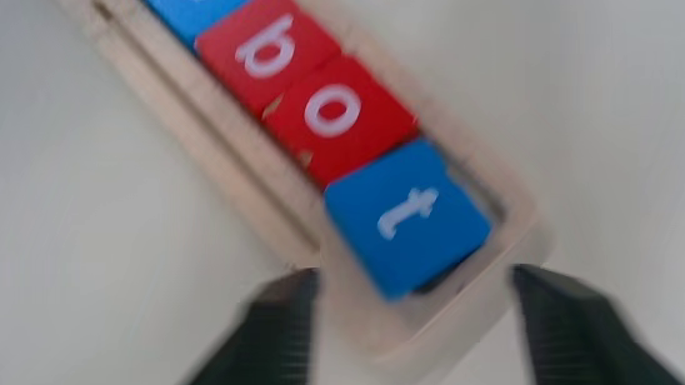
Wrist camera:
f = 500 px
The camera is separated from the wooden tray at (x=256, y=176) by 14.3cm.
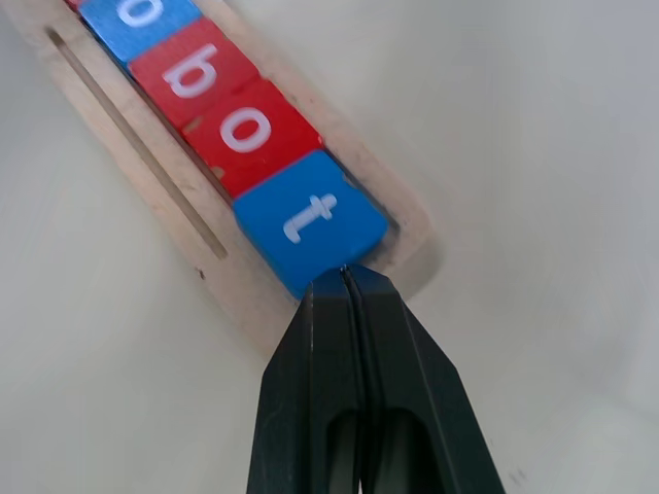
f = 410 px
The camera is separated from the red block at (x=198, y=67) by 13.2cm.
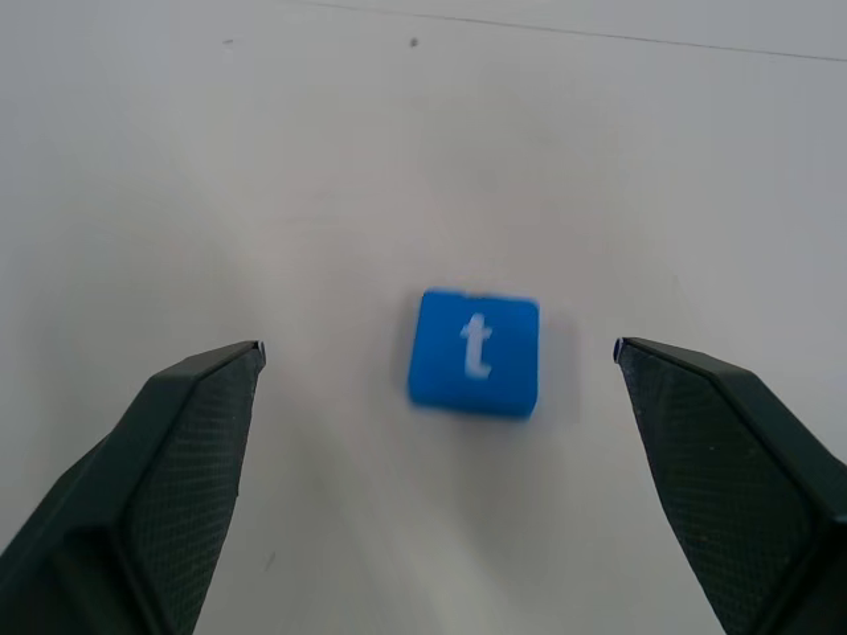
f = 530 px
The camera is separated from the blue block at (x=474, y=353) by 13.6cm.
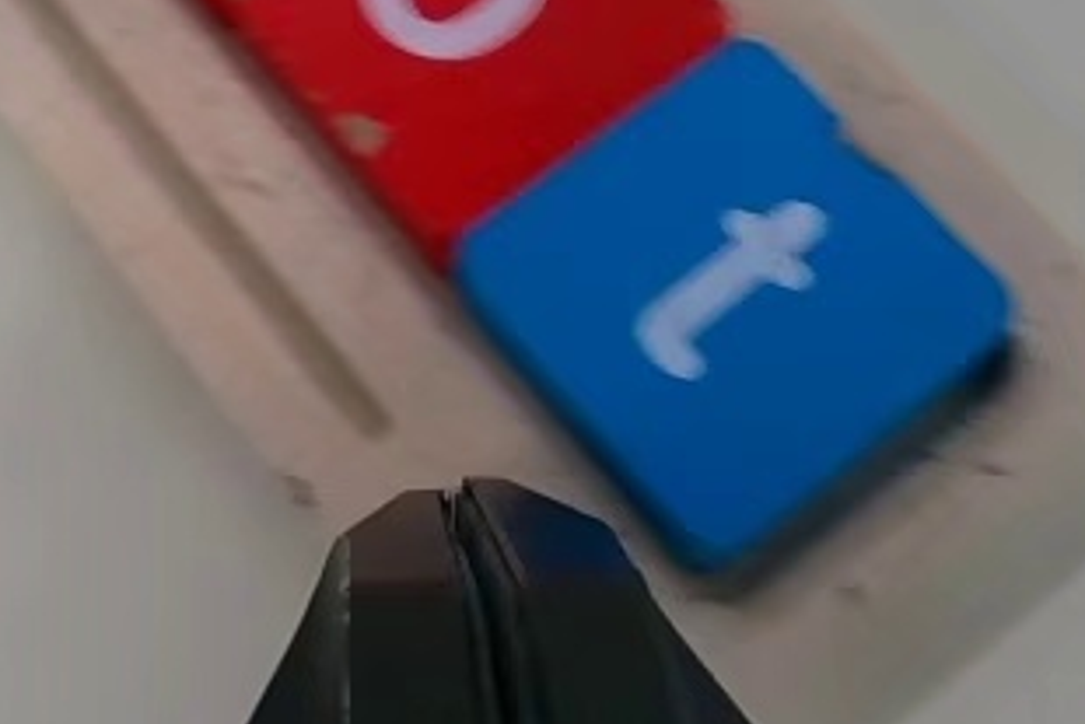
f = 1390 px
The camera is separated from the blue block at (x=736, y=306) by 10.8cm.
